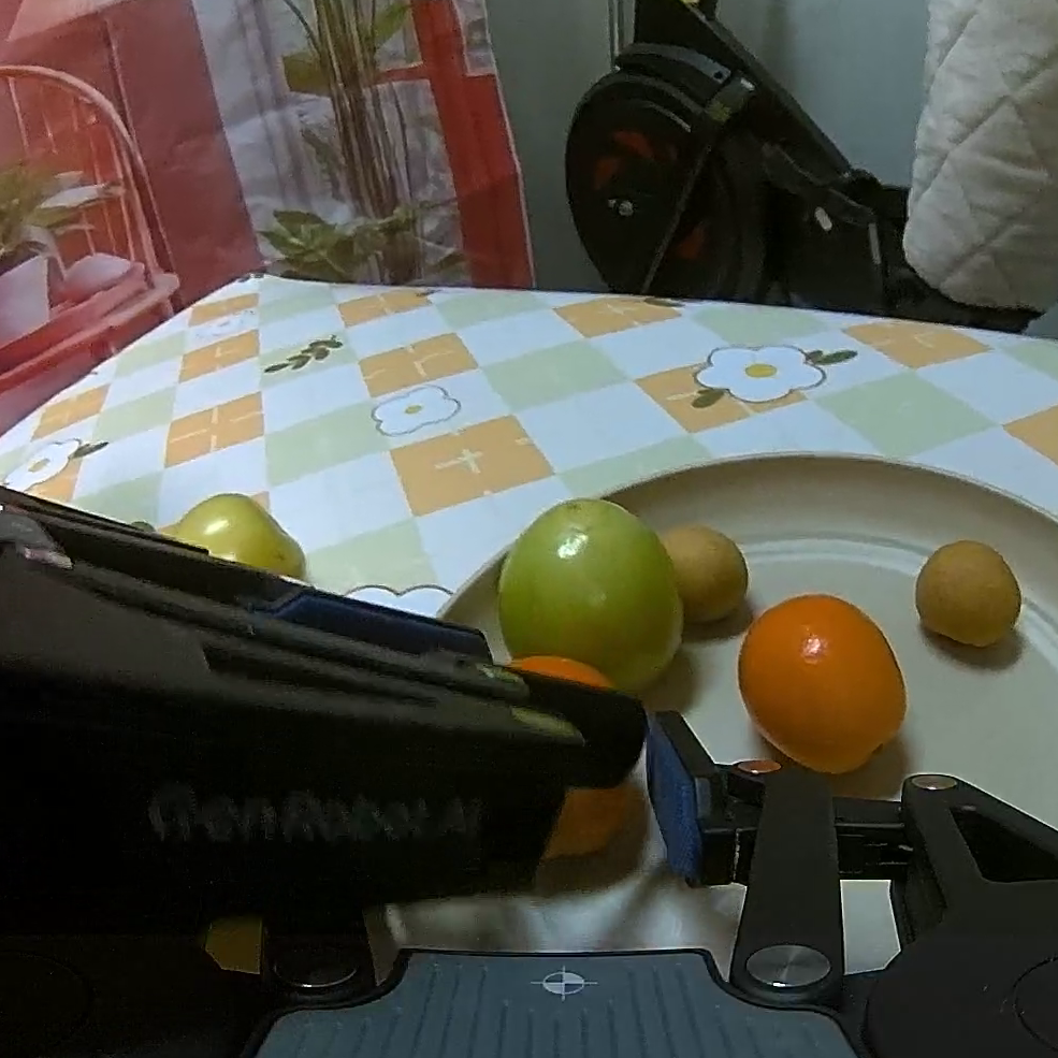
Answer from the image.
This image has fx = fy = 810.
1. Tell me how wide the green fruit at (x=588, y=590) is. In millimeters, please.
44 millimeters
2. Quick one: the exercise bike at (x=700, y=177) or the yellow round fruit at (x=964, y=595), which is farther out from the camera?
the exercise bike
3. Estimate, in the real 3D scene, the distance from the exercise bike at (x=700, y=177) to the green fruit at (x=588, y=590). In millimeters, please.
1063 millimeters
